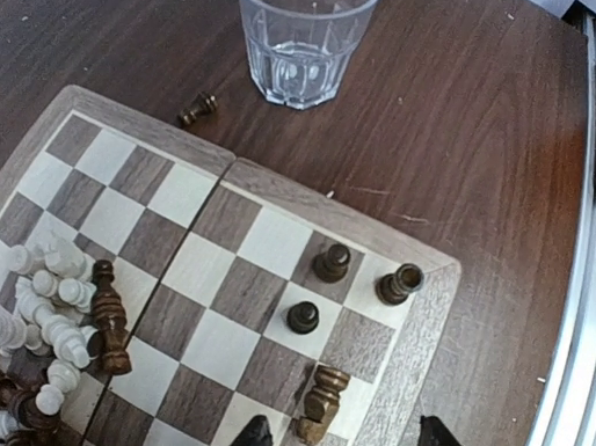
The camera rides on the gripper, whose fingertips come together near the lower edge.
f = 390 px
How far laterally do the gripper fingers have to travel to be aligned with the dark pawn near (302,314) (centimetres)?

2.0 centimetres left.

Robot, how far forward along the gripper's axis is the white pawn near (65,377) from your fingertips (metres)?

Roughly 0.033 metres.

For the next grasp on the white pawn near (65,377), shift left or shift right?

Left, judging by the image.

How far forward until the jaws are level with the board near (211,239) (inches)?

4.4 inches ahead.

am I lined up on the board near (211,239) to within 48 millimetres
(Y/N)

N

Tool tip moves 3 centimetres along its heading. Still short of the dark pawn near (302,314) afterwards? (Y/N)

Y

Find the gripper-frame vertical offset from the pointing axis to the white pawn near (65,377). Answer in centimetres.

You'd move 2.8 centimetres down.

